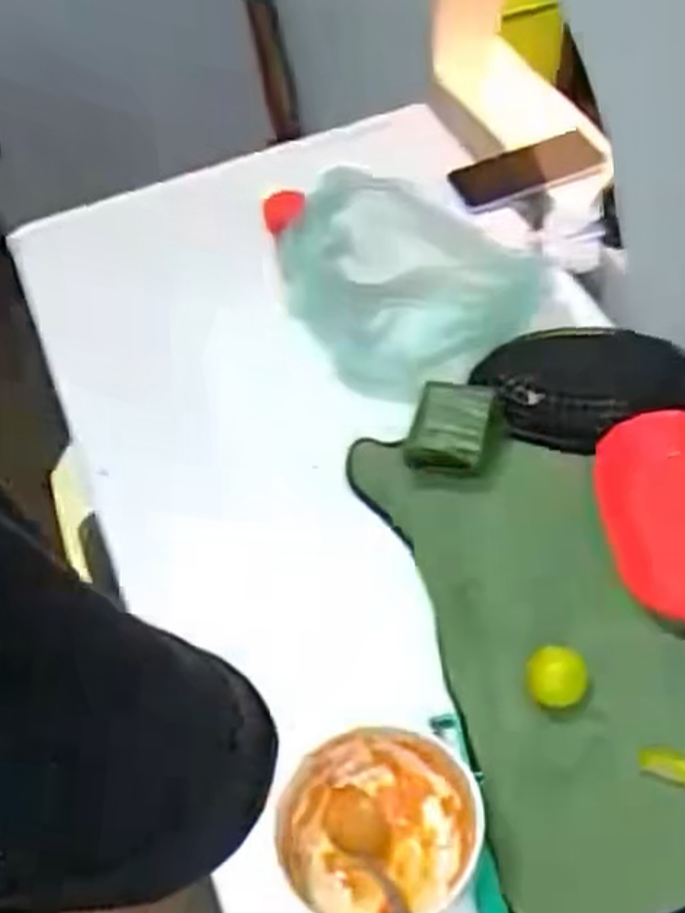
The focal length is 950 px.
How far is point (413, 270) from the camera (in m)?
0.767
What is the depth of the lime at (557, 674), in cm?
67.9
